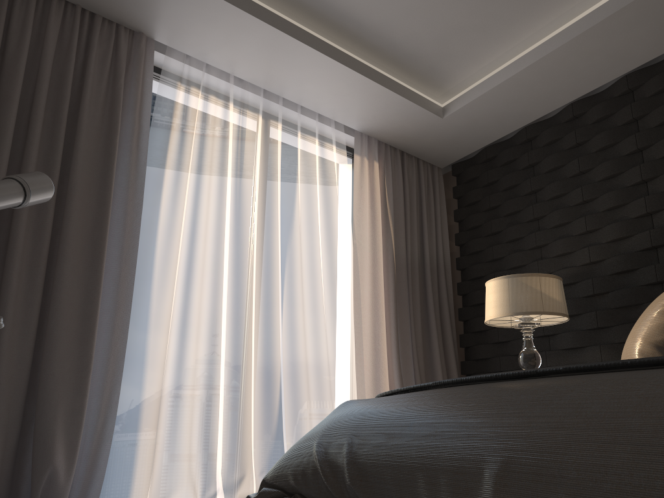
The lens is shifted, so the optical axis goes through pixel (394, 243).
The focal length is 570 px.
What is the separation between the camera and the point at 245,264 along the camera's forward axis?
127 inches

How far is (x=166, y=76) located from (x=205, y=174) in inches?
22.7

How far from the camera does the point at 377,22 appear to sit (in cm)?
328

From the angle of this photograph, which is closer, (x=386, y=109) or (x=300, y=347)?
(x=300, y=347)

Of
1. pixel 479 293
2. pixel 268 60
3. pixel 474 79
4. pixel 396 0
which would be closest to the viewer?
pixel 396 0

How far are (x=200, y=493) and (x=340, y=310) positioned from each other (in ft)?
4.39

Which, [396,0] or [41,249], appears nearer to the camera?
[41,249]

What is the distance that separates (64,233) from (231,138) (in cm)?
112

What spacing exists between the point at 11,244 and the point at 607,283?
9.92 ft

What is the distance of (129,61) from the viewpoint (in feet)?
9.95

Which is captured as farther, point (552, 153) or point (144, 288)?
point (552, 153)

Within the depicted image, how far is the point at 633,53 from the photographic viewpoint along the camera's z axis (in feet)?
10.8

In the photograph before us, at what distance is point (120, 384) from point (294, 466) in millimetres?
1391

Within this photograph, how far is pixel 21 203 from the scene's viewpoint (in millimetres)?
2009

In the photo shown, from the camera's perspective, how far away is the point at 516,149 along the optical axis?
415cm

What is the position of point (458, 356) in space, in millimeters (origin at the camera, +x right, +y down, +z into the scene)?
(493, 871, 4400)

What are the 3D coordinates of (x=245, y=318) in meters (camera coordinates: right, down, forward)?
(-0.83, 0.42, 3.15)

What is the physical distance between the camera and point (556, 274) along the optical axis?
12.0 ft

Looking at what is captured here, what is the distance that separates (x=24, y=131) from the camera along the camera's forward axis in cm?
258

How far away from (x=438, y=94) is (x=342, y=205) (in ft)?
3.39

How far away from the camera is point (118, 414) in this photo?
2631mm

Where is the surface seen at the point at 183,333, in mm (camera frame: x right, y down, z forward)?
(-1086, 465, 2935)

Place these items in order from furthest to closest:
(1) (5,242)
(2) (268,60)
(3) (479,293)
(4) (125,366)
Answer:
1. (3) (479,293)
2. (2) (268,60)
3. (4) (125,366)
4. (1) (5,242)
